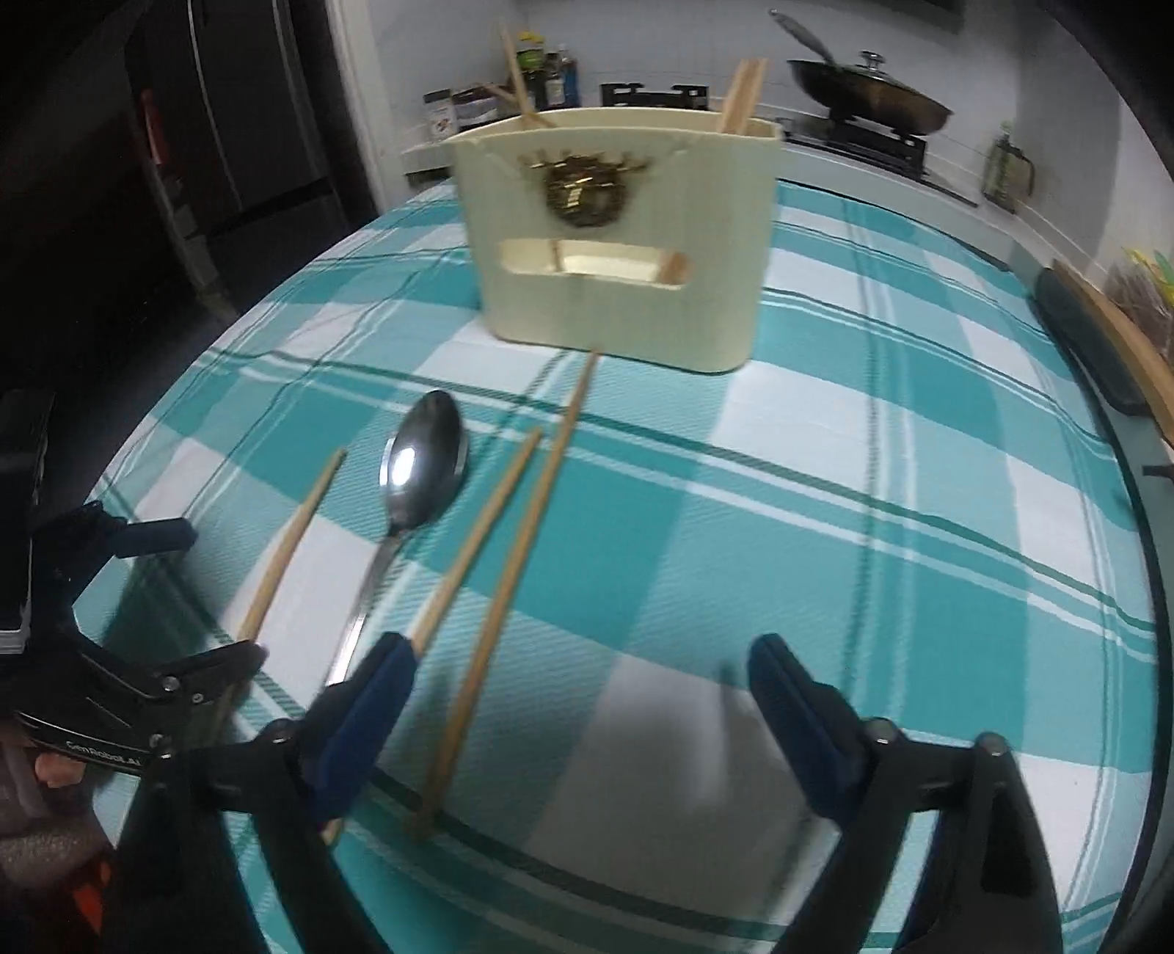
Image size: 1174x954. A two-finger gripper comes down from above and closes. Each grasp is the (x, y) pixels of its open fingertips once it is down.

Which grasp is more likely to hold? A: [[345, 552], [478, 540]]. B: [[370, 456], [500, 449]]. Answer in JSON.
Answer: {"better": "B", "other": "misses"}

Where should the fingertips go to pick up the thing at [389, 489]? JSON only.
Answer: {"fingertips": [[371, 470], [491, 462]]}

